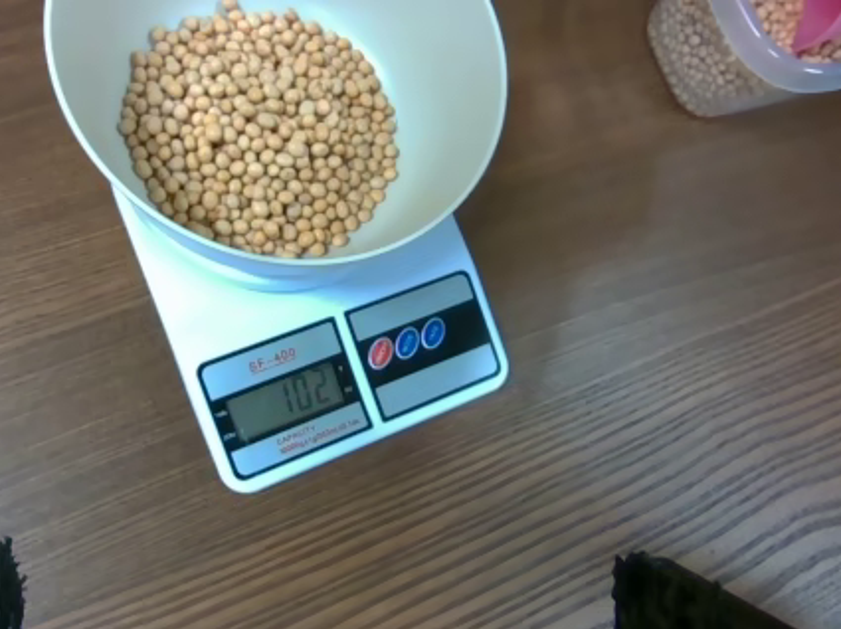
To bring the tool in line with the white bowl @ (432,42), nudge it right.
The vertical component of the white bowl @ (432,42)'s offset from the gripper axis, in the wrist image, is 2.9 in up.
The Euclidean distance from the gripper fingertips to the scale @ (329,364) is 8.1 in.
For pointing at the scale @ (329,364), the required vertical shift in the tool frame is down.
